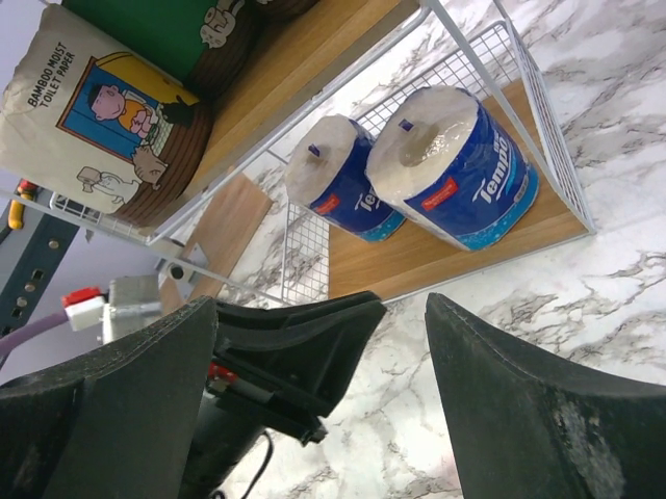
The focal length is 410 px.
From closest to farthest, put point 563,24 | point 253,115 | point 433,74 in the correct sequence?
point 253,115 → point 563,24 → point 433,74

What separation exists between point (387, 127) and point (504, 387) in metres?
0.32

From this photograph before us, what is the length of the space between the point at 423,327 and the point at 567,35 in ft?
1.09

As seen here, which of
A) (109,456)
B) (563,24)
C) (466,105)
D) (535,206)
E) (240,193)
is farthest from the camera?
(240,193)

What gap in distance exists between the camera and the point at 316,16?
0.786 ft

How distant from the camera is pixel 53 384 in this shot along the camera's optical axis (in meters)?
0.07

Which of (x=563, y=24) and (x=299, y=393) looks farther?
(x=563, y=24)

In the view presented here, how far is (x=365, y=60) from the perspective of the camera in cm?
19.7

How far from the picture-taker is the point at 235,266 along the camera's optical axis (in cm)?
73.0

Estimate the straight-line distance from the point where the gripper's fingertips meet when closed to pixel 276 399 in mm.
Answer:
132

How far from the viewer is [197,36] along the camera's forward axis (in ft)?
0.93

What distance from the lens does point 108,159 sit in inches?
10.40

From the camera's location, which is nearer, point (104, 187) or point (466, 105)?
point (104, 187)

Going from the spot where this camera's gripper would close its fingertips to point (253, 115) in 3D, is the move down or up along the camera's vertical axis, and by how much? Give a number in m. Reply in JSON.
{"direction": "up", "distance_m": 0.105}

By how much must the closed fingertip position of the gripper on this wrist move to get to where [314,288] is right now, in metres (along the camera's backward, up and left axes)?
(-0.404, -0.030, 0.022)

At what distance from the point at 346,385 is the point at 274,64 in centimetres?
21.8

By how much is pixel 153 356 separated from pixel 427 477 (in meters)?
0.33

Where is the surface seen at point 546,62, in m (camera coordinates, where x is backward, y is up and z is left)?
(-0.418, 0.196, -0.219)

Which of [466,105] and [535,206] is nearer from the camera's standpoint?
[466,105]

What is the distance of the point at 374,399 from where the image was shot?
1.387 ft

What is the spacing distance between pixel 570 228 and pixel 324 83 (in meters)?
0.24

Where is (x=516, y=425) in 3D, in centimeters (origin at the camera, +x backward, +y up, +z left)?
(-7.3, -3.1, -3.3)

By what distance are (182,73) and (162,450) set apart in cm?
27.6

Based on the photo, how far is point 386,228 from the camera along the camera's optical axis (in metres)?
0.46

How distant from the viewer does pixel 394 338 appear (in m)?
0.43

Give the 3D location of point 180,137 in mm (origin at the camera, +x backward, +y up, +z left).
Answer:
(-284, 80, 108)

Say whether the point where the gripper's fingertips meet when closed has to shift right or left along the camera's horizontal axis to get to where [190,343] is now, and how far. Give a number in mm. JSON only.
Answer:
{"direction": "left", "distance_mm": 37}
